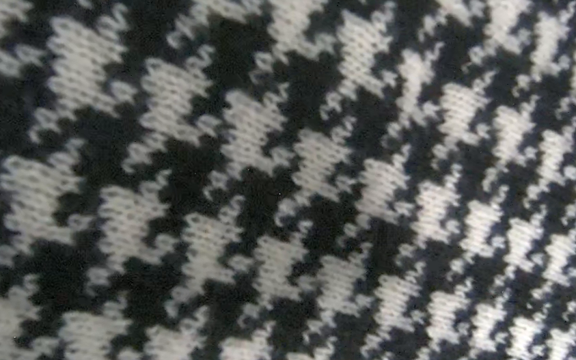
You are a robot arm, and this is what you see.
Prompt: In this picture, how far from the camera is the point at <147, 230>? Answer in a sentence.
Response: The distance from the camera to the point at <147, 230> is 9.9 cm.

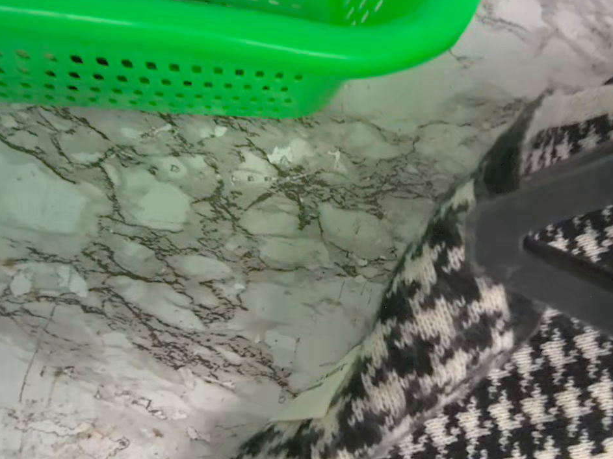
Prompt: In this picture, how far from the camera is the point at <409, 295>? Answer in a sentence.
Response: The distance from the camera to the point at <409, 295> is 15.2 cm.

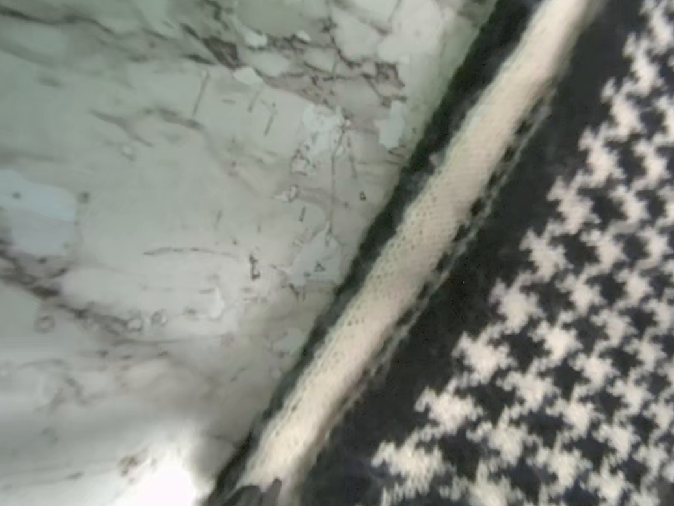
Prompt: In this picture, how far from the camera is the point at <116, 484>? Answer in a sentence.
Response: The distance from the camera to the point at <116, 484> is 12.2 cm.

